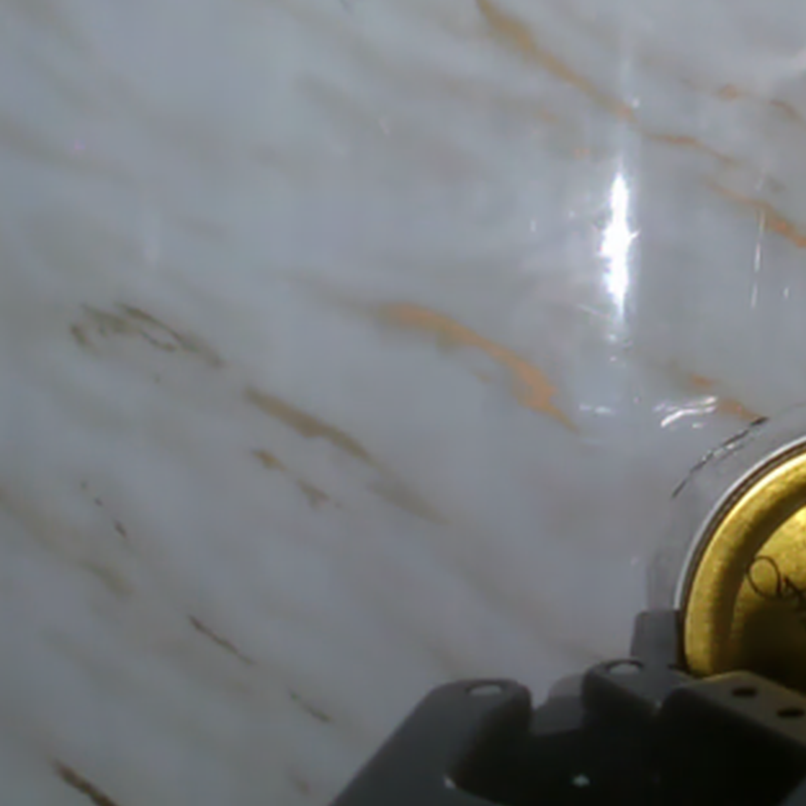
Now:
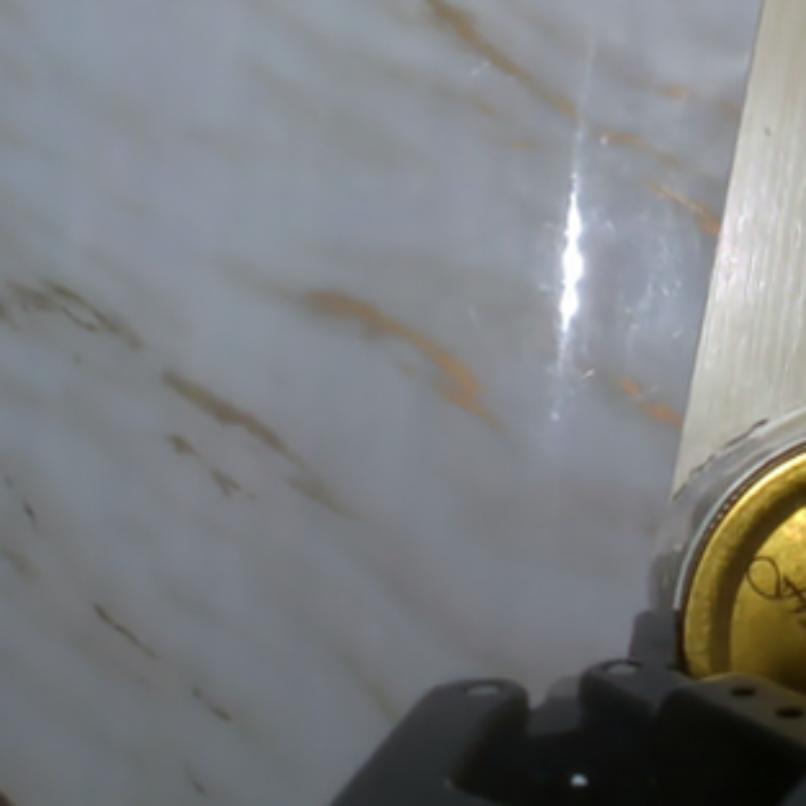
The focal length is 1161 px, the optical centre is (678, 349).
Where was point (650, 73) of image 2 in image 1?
[705, 75]
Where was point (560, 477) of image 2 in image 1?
[635, 474]
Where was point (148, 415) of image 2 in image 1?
[230, 431]
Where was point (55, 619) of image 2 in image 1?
[151, 633]
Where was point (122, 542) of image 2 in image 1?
[212, 555]
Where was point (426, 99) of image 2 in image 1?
[486, 109]
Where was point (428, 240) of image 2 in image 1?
[496, 248]
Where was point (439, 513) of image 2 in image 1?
[519, 514]
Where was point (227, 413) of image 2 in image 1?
[308, 425]
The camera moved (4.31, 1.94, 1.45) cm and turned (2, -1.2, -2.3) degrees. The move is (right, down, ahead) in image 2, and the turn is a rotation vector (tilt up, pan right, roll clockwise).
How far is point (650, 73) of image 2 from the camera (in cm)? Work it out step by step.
Match in image 1: (705, 75)
Lens distortion: small
Corrected for the turn = (705, 75) rotated by (-2, 1.2, 2.3) degrees = (739, 119)
Disparity in x = 739 − 650 = 89 px
Pixels from centre = 739 − 678 = 61 px
Depth = (focal length × move right − pixels from centre × move ahead) ÷ disparity = (1161 × 4.31 − 61 × 1.45) ÷ 89 = (5003.91 − 88.45) ÷ 89 = 4915.46 ÷ 89 = 55.2 cm
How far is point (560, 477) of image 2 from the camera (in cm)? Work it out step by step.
Match in image 1: (635, 474)
Lens distortion: small
Corrected for the turn = (635, 474) rotated by (-2, 1.2, 2.3) degrees = (653, 514)
Disparity in x = 653 − 560 = 93 px
Pixels from centre = 653 − 678 = -25 px
Depth = (focal length × move right − pixels from centre × move ahead) ÷ disparity = (1161 × 4.31 − (-25) × 1.45) ÷ 93 = (5003.91 − (-36.25)) ÷ 93 = 5040.16 ÷ 93 = 54.2 cm
